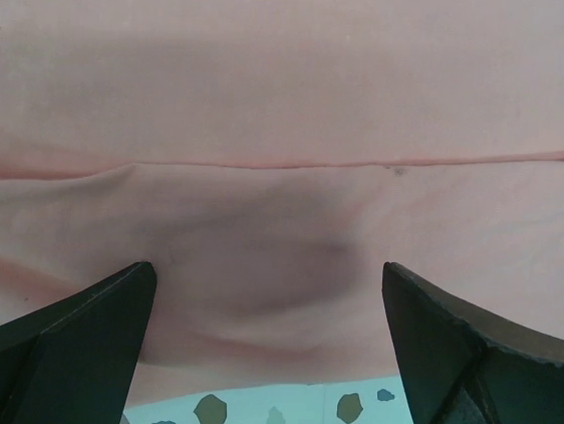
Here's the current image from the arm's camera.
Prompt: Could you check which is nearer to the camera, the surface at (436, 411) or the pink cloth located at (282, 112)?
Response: the surface at (436, 411)

